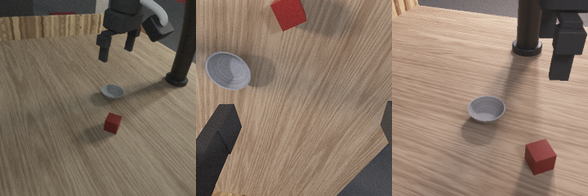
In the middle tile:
i need the depth for the surface at 218,183

Roughly 65 cm.

Which one is less deep in the scene, the cube seen at 288,13 or the bowl seen at 228,70?

The cube.

Need depth of the surface at 373,31 from the camera.

Roughly 29 cm.

The surface at 372,86 further away than the surface at 251,180?

No.

Where along the depth axis is the surface at 240,80, counting from the camera?

Roughly 36 cm.

How far into the scene is the surface at 259,78, counting from the camera?

Roughly 36 cm.

